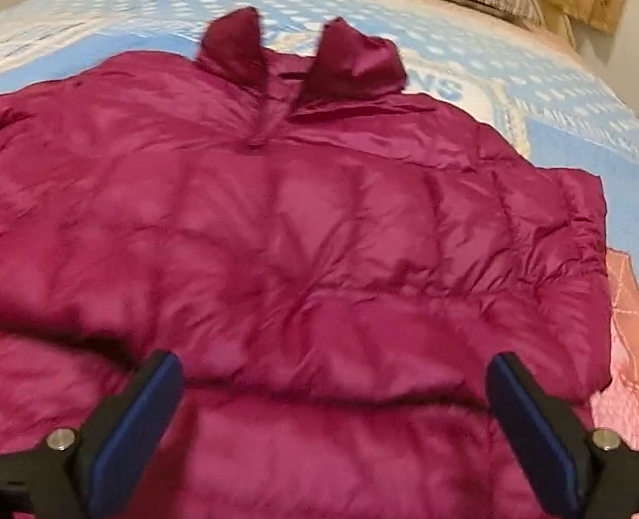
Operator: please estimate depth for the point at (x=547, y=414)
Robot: 0.076 metres
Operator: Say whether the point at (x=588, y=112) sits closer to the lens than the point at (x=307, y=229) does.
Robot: no
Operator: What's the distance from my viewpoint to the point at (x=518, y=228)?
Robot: 0.215 metres
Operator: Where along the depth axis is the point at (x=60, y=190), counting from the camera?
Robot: 0.187 metres
